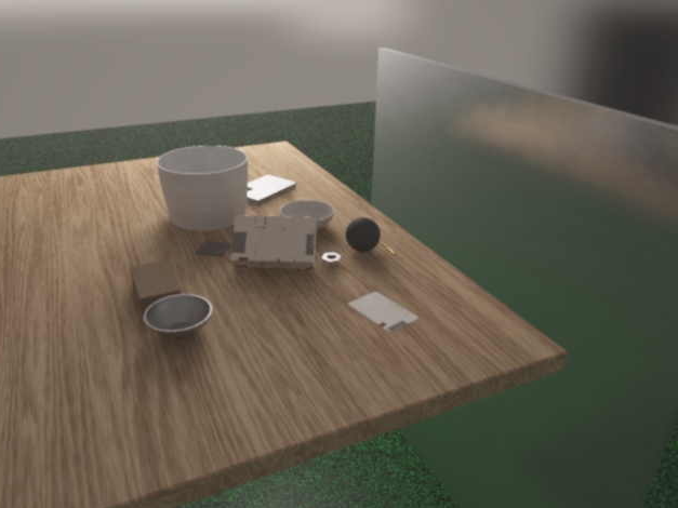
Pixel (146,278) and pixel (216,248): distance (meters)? 0.16 meters
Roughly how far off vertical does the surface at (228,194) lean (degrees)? 5°
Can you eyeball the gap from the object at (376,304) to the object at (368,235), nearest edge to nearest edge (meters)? 0.11 meters
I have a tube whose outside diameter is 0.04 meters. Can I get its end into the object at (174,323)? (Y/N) Y
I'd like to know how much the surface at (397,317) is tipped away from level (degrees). 0°
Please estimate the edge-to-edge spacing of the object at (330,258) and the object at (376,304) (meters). 0.09 meters
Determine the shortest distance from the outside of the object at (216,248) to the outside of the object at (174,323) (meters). 0.17 meters
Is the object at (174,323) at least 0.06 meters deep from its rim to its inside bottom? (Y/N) N
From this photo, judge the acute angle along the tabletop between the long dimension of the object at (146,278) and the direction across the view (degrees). 64°
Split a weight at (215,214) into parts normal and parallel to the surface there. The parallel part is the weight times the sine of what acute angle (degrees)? 82°
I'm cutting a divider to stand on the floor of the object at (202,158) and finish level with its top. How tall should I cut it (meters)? 0.10 meters
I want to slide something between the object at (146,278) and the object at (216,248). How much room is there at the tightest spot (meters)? 0.08 meters
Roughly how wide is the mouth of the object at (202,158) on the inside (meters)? 0.15 meters
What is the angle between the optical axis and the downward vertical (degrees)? 62°
